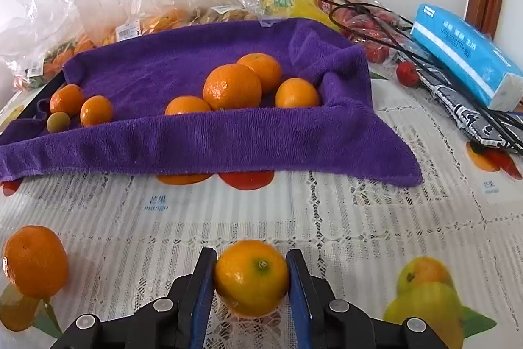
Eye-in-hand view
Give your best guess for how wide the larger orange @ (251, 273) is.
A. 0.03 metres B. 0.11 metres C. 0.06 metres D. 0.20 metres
A
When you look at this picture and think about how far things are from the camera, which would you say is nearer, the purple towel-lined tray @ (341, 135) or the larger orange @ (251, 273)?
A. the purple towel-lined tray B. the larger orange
B
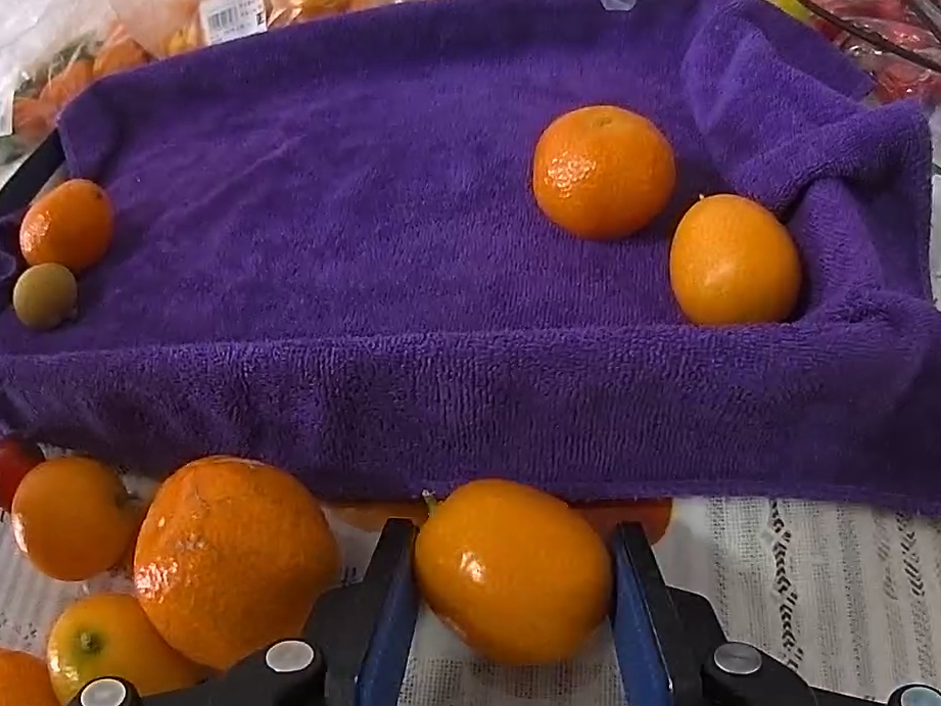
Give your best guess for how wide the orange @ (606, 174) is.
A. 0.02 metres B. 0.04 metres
B
